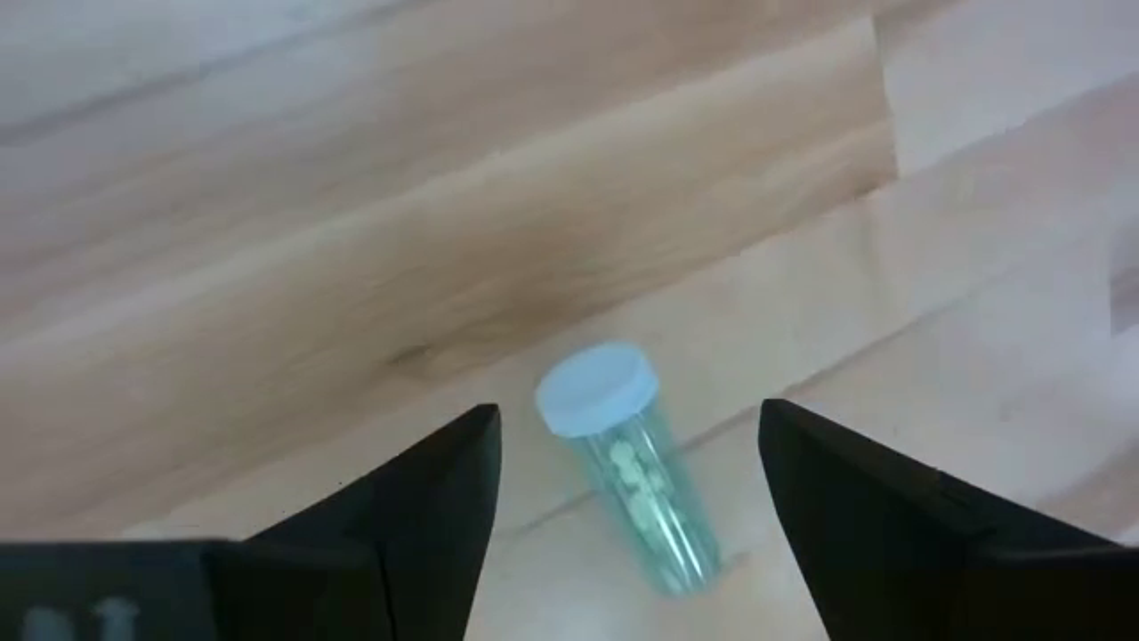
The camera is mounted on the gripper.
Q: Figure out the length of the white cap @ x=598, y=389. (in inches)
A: approximately 1.2 inches
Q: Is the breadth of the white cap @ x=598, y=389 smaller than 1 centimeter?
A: no
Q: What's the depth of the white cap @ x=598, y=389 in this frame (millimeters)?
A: approximately 147 millimeters
